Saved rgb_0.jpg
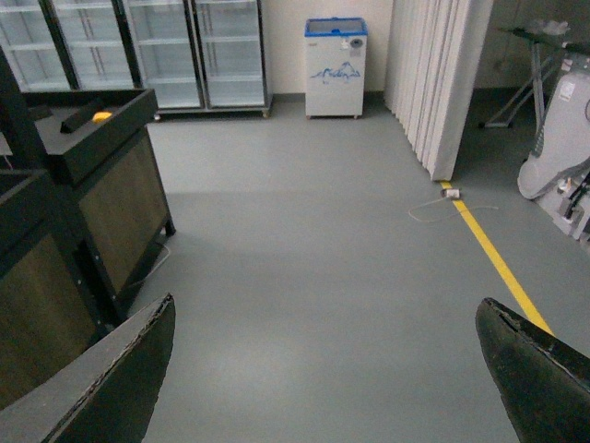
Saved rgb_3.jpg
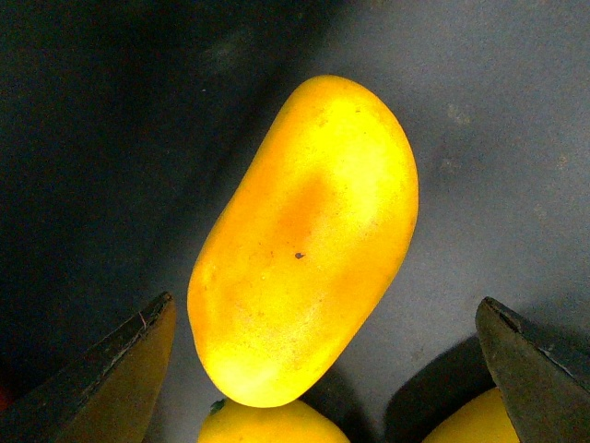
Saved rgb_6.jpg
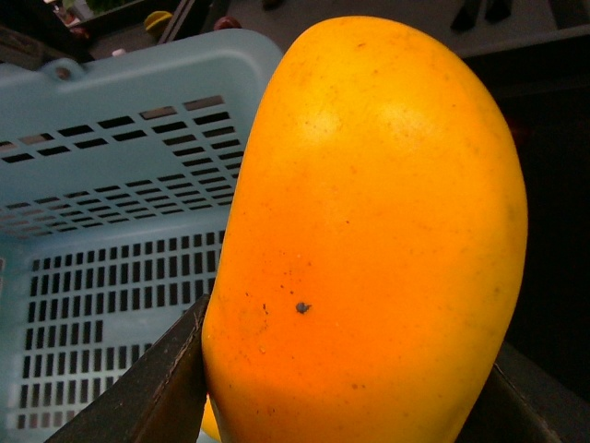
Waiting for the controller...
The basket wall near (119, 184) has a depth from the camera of 303 millimeters.
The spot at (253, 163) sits 72 millimeters from the camera.
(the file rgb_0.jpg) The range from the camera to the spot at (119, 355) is 73 millimeters.
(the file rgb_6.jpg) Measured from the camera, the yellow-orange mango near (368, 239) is 60 millimeters away.
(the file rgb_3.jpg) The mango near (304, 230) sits 106 millimeters from the camera.
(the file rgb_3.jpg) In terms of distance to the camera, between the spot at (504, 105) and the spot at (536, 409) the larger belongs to the spot at (504, 105).
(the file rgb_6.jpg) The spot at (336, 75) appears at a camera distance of 65 millimeters.
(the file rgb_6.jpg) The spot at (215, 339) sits 75 millimeters from the camera.
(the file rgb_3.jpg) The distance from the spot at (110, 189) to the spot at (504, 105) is 168 millimeters.
